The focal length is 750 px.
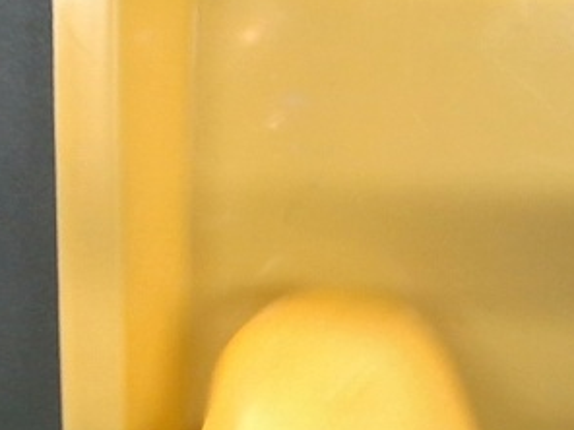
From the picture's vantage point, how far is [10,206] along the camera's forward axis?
19.3 centimetres

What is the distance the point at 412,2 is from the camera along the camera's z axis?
0.179m

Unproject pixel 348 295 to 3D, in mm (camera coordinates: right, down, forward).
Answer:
(15, 20, 189)

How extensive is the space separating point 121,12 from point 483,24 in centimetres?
8.4

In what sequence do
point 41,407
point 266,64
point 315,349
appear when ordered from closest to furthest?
point 315,349 < point 266,64 < point 41,407

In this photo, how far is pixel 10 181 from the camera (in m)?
0.191

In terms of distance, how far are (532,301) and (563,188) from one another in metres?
0.030

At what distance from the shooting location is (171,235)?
0.599 ft

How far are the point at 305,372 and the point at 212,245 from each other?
0.047 m

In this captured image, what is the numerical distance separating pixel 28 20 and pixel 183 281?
74mm

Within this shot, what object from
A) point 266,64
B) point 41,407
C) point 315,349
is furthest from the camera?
point 41,407

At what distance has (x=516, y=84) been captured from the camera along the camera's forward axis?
0.597 ft

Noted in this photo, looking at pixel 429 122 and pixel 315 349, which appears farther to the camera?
pixel 429 122

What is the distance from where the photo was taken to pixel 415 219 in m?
0.188

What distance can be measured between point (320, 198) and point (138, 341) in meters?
0.056

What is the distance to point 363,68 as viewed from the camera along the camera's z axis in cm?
18.2

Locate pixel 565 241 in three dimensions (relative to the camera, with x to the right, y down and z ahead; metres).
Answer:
(0.070, 0.007, 0.189)

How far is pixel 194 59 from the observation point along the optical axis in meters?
0.181

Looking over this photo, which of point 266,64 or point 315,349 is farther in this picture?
point 266,64

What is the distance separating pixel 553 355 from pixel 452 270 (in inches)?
1.42

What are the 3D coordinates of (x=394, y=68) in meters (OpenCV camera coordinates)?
(0.026, -0.035, 0.182)

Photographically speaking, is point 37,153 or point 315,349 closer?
point 315,349

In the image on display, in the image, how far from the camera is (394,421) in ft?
0.501
